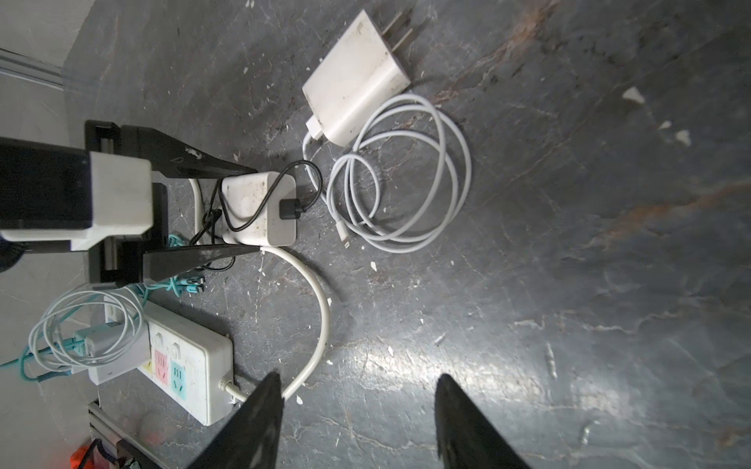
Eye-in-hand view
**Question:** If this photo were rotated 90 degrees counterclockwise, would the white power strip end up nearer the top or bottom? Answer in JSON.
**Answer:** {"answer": "bottom"}

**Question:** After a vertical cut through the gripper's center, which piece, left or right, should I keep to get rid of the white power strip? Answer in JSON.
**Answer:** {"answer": "right"}

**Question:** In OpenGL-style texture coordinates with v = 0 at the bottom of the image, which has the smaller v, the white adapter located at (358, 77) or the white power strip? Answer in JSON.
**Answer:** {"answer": "the white power strip"}

